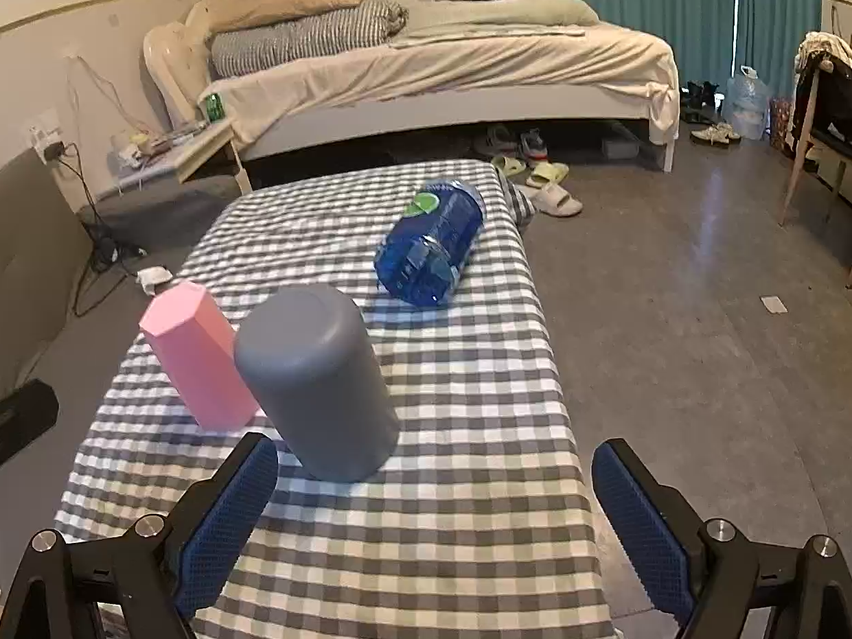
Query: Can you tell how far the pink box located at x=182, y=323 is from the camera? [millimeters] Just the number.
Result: 225
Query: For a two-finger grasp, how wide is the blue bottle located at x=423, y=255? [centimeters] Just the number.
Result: 6.2
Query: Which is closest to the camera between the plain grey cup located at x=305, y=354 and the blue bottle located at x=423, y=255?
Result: plain grey cup
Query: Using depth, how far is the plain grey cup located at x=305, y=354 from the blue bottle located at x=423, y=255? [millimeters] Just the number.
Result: 158
